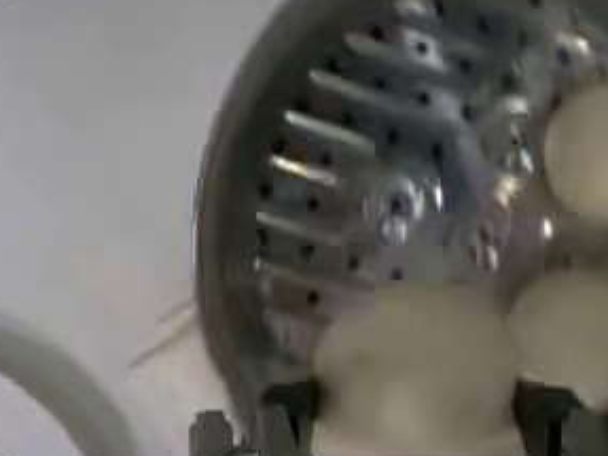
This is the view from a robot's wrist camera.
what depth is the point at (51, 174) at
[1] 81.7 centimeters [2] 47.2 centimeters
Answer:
[2] 47.2 centimeters
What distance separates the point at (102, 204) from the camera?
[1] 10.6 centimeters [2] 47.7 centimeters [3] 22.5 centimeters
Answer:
[2] 47.7 centimeters
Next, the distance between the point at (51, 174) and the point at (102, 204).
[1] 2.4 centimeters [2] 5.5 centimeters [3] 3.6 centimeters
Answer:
[3] 3.6 centimeters
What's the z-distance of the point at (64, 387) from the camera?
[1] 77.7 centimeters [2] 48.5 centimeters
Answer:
[2] 48.5 centimeters
